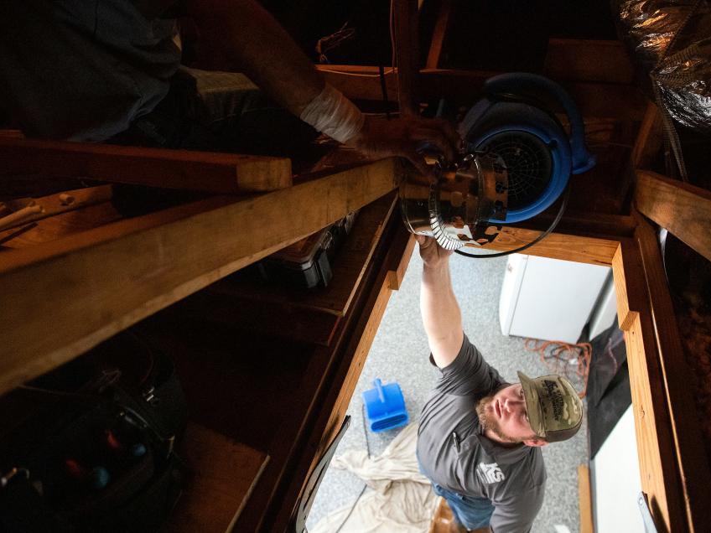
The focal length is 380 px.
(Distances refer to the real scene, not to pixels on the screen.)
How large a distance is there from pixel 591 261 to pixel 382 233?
2.40ft

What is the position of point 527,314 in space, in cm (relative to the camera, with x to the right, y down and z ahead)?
(131, 36, 293)

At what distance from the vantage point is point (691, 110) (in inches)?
32.7

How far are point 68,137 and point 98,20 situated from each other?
9.2 inches

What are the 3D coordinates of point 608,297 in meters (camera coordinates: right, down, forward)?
(1.76, 0.21, 2.70)

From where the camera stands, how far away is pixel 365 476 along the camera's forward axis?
8.10ft

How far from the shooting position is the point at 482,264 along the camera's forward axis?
3.65 meters

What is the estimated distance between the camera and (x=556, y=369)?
292 cm

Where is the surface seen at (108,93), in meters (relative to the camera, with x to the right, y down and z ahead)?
(-0.49, -0.34, 0.75)

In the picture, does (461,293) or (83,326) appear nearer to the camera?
(83,326)

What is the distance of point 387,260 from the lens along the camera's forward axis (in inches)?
51.1

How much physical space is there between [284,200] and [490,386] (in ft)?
5.79

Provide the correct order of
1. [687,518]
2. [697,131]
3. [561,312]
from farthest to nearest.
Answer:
[561,312]
[697,131]
[687,518]

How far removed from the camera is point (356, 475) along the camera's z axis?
2.55 meters

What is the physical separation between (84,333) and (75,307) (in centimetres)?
2

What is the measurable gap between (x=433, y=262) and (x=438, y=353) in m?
0.54

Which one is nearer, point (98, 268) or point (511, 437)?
point (98, 268)

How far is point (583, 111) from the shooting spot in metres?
1.26

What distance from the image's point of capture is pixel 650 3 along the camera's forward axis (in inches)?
34.4

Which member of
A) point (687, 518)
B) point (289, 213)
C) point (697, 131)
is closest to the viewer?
point (289, 213)

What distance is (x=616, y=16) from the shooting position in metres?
0.97

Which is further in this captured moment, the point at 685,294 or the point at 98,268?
the point at 685,294

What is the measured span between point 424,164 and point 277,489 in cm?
82
